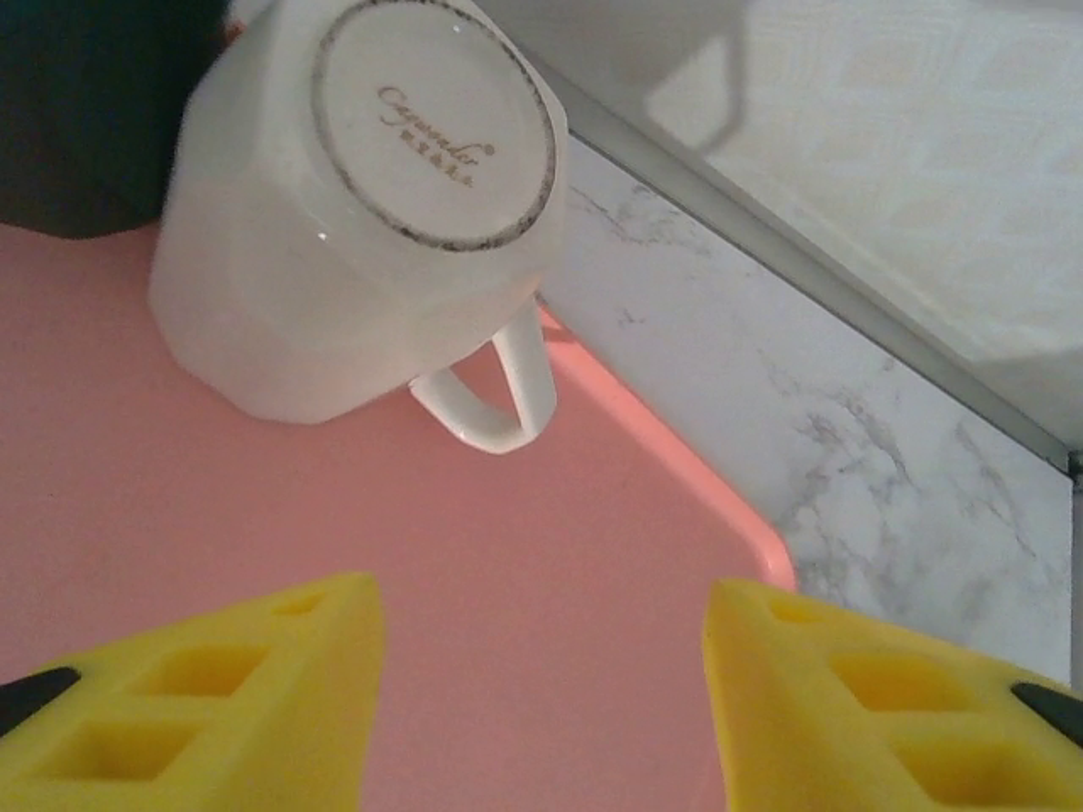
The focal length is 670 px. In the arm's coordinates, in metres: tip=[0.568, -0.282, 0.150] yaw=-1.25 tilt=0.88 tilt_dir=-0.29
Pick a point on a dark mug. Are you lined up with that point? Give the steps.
Dark mug: at (85, 119)
Where the gripper would land if lowered vertically: (306, 558)
Offset right in the picture ≈ -0.066 m
Offset up in the picture ≈ 0.089 m
Picture right, in the arm's axes = (cos(yaw), sin(yaw)) = (cos(-1.25), sin(-1.25)) = (0.315, -0.949)
Picture up, in the arm's axes = (-sin(yaw), cos(yaw)) = (0.949, 0.315)
Move = offset right × picture right + offset up × picture up = -0.066 × (0.315, -0.949) + 0.089 × (0.949, 0.315) = (0.064, 0.091) m
Goal = tip + move = (0.568, -0.282) + (0.064, 0.091) = (0.632, -0.191) m
Length of the move = √(0.064² + 0.091²) = 0.111 m
Lined up (within 0.02 m)? 0.111 ≥ 0.02, so no
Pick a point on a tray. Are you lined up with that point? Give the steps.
Tray: at (254, 510)
Where the gripper would land if lowered vertically: (306, 558)
Offset right in the picture ≈ -0.016 m
Offset up in the picture ≈ 0.015 m
Picture right, in the arm's axes = (cos(yaw), sin(yaw)) = (cos(-1.25), sin(-1.25)) = (0.315, -0.949)
Picture up, in the arm's axes = (-sin(yaw), cos(yaw)) = (0.949, 0.315)
Move = offset right × picture right + offset up × picture up = -0.016 × (0.315, -0.949) + 0.015 × (0.949, 0.315) = (0.009, 0.020) m
Goal = tip + move = (0.568, -0.282) + (0.009, 0.020) = (0.577, -0.262) m
Length of the move = √(0.009² + 0.020²) = 0.022 m
Lined up (within 0.02 m)? 0.022 ≥ 0.02, so no
